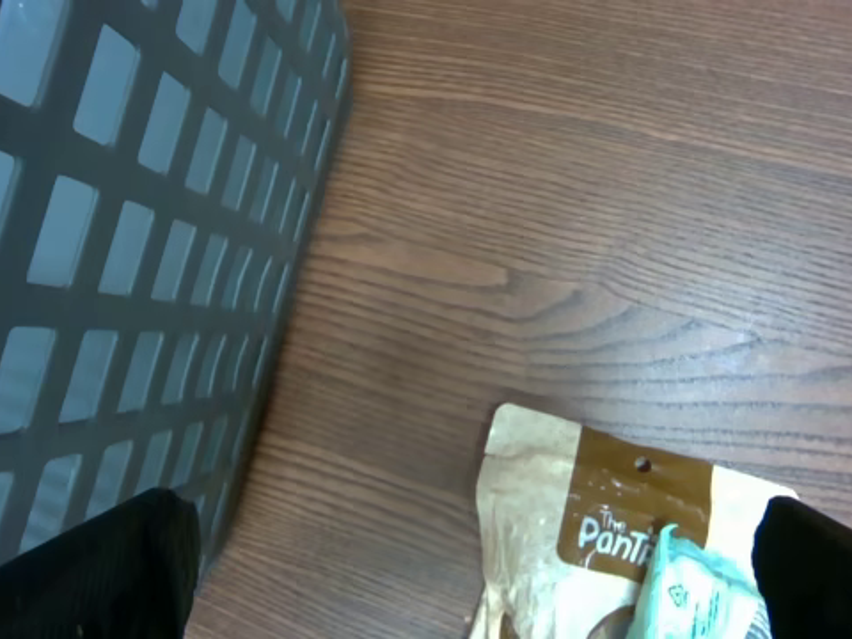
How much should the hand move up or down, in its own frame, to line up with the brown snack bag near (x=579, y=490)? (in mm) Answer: It's 122 millimetres down in the gripper's frame.
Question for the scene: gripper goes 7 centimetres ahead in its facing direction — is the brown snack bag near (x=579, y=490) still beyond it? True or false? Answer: true
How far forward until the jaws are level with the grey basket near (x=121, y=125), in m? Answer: Something like 0.079 metres.
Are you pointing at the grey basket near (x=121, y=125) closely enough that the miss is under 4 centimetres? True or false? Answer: false
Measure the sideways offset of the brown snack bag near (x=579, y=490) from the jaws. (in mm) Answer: My estimate is 54 millimetres to the right.
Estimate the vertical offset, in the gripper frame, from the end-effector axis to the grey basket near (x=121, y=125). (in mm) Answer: Move the gripper 53 millimetres up.
